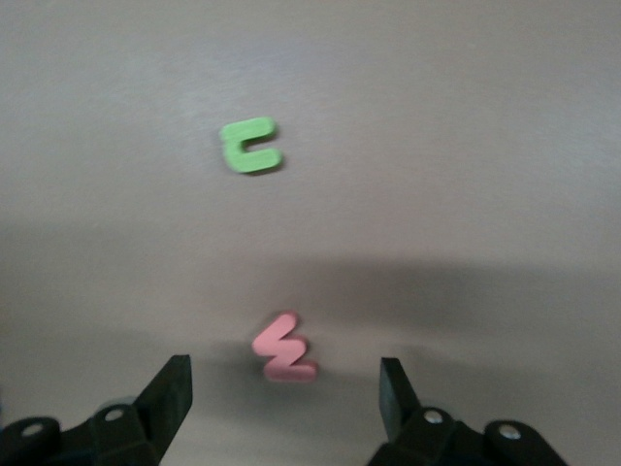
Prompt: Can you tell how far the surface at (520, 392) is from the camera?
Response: Somewhere near 0.185 metres.

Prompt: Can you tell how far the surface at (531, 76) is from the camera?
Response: Somewhere near 0.171 metres.

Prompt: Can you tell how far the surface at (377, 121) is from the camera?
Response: Somewhere near 0.177 metres.

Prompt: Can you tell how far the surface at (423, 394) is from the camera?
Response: Somewhere near 0.188 metres.

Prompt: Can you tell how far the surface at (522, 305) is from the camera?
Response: Somewhere near 0.181 metres.

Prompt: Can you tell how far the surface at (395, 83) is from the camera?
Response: Somewhere near 0.175 metres.

